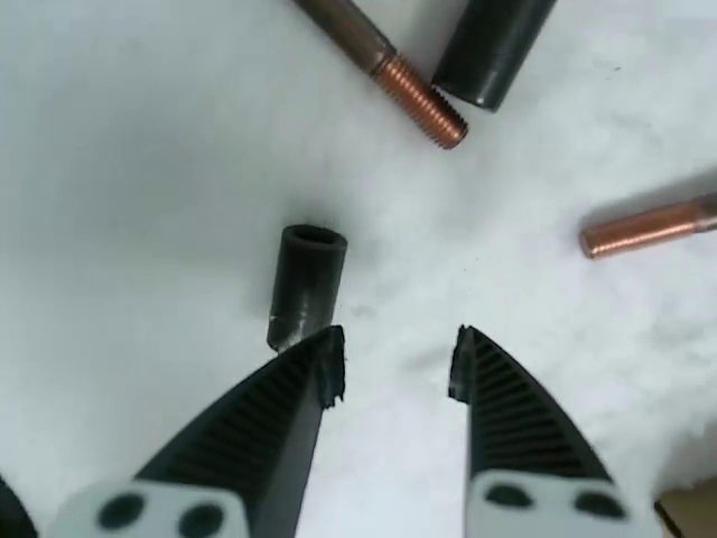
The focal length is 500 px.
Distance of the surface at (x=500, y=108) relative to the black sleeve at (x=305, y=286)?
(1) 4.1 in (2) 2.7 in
2

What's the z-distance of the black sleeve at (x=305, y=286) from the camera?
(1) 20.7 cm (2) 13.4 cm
2

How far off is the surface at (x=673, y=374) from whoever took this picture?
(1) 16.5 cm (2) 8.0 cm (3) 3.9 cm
1

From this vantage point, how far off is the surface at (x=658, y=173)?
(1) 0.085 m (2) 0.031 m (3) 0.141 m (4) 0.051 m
3

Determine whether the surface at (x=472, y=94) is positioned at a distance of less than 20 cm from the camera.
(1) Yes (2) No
1

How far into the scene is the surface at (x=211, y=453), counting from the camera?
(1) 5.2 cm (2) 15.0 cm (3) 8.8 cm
3

